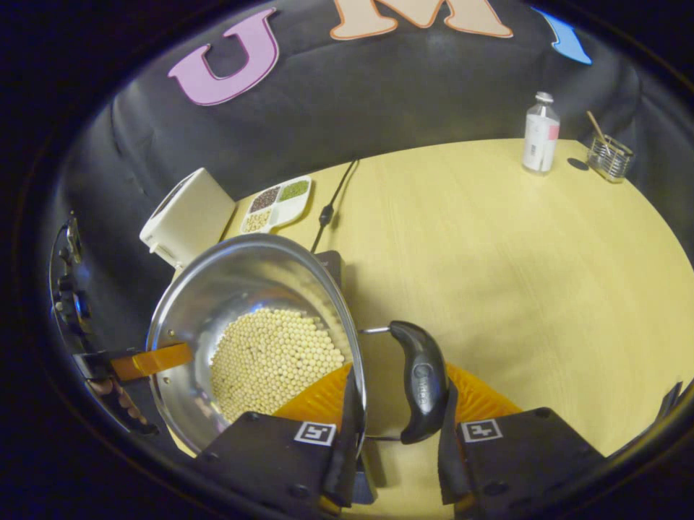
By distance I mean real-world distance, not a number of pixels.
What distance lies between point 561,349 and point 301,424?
25.9 cm

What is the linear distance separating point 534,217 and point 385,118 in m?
0.375

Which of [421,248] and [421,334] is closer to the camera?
[421,334]

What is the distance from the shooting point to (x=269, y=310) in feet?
0.828

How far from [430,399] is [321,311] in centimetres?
13.9

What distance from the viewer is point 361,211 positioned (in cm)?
38.6

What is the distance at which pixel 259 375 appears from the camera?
20.8 centimetres

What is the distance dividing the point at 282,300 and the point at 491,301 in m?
0.234

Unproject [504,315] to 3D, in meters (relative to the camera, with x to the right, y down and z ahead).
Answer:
(0.169, 0.070, 0.204)

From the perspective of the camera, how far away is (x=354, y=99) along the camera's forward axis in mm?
366

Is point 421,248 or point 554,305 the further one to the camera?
point 421,248

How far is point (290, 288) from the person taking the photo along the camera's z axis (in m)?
0.228

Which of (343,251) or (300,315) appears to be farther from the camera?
(343,251)

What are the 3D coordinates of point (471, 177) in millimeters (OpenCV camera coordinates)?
(221, -177, 355)

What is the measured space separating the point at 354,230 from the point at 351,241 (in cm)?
2.6

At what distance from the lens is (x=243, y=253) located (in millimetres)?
216

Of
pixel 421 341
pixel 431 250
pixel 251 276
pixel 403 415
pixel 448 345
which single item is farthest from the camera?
pixel 431 250

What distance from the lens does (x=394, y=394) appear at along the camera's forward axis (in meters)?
0.190

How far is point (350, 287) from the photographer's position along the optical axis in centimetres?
30.0

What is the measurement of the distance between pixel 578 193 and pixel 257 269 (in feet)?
1.733

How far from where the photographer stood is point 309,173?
54.3cm

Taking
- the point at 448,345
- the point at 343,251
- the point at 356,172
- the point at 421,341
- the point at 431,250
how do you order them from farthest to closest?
1. the point at 356,172
2. the point at 343,251
3. the point at 431,250
4. the point at 448,345
5. the point at 421,341

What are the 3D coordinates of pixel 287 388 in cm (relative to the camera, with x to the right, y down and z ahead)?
(-6.5, 13.8, 18.8)
